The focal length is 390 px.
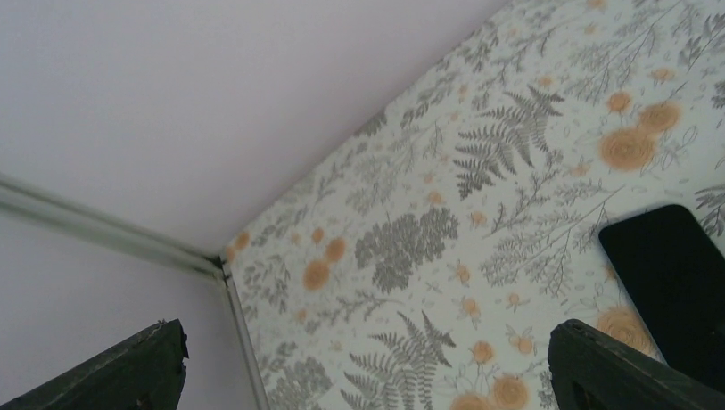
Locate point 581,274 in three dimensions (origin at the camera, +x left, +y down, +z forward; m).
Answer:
(-0.196, 0.062, 0.345)

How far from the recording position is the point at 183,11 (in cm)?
37.0

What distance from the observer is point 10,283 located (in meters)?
0.36

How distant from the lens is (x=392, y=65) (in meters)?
0.52

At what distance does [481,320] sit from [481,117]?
0.778ft

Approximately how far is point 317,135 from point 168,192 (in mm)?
214

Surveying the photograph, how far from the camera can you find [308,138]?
545 millimetres

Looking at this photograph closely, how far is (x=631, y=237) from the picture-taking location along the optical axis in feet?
1.08

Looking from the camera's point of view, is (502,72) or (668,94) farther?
(502,72)

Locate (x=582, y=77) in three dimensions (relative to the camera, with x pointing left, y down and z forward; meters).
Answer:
(-0.241, -0.139, 0.420)

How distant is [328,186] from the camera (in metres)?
0.54

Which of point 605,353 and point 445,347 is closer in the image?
point 605,353

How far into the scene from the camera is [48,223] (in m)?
0.43

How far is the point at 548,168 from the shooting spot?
0.40m

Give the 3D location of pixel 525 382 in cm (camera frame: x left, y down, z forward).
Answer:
(-14.1, 15.3, 33.3)

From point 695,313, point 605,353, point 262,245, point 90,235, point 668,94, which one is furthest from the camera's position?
point 262,245

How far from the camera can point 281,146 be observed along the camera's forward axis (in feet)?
1.76

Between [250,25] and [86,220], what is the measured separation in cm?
30.8

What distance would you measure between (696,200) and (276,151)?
1.510 ft

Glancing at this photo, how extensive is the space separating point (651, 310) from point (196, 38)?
0.48 metres

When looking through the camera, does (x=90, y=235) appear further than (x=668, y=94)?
Yes

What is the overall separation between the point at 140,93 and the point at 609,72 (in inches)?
19.66

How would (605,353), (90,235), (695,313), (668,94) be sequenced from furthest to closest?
(90,235), (668,94), (695,313), (605,353)
